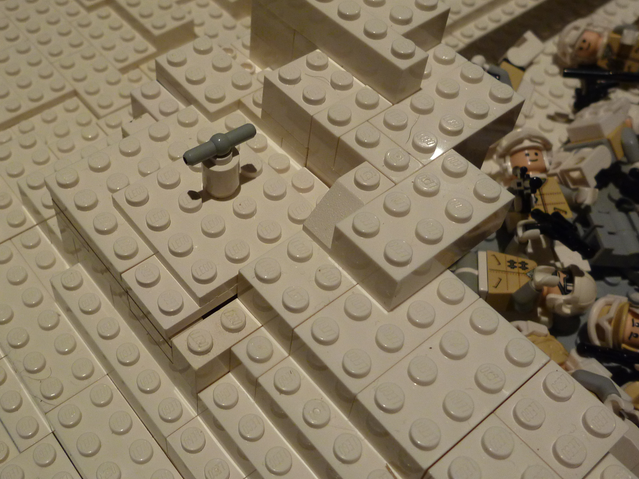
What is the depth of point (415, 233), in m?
0.134
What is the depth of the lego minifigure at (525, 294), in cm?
19.7
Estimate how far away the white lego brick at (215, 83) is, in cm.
18.2
